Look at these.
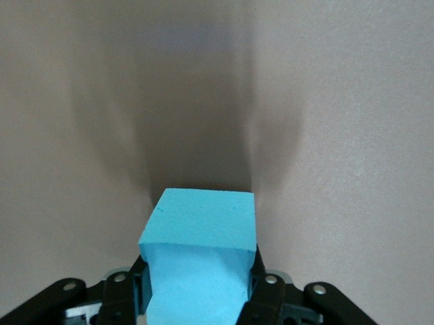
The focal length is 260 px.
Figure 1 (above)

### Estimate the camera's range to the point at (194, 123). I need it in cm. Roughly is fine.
17cm

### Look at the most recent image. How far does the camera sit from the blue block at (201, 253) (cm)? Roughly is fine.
12cm

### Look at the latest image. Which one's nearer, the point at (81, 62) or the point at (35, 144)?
The point at (81, 62)

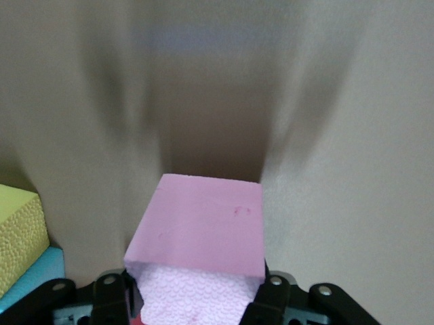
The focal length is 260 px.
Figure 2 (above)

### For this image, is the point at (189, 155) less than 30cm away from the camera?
Yep

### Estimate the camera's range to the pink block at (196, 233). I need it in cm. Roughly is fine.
12cm

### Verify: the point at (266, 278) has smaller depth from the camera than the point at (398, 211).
Yep

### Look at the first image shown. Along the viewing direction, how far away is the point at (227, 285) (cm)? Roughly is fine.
13cm

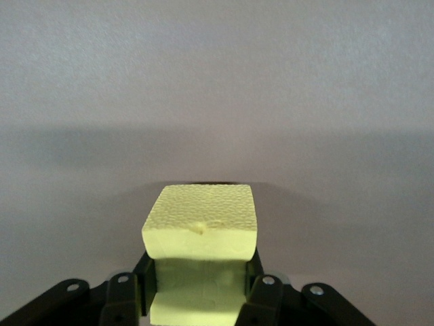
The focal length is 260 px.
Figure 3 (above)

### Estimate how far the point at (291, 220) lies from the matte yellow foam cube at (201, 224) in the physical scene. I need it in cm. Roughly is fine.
10cm

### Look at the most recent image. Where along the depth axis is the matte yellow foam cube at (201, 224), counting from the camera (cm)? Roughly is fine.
13cm

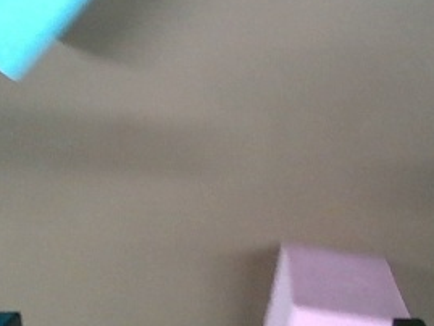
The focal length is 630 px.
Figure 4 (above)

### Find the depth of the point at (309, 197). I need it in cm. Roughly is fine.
34cm

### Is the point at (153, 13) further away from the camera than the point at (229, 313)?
Nope

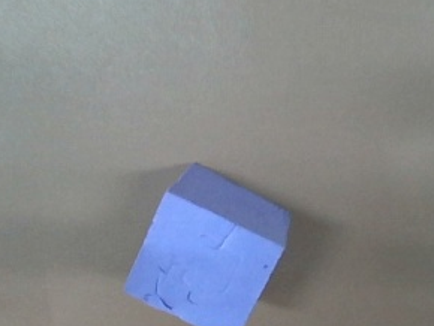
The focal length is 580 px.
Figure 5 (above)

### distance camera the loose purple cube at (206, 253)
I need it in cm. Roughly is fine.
28cm

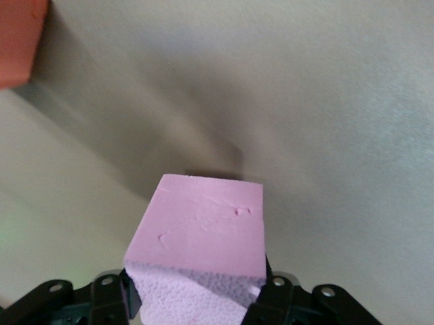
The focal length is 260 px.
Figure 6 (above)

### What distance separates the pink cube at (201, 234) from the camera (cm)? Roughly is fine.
12cm

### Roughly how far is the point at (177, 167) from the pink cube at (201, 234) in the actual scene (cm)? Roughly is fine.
7cm

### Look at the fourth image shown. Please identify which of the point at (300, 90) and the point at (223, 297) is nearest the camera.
The point at (300, 90)

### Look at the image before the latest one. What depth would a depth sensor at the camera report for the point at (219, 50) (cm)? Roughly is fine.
32cm

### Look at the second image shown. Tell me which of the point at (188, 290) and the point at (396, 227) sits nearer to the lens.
The point at (188, 290)

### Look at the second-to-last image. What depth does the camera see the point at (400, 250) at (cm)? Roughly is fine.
32cm

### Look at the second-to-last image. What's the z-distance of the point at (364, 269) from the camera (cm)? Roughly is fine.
33cm

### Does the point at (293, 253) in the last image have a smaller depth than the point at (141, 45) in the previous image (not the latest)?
Yep

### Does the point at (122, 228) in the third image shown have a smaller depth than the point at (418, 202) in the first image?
Nope

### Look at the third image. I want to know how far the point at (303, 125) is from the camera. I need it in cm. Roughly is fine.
19cm

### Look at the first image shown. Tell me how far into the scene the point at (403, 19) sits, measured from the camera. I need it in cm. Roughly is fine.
13cm

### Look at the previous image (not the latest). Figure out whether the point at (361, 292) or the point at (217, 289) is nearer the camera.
The point at (217, 289)

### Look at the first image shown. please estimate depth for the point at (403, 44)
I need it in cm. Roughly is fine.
13cm

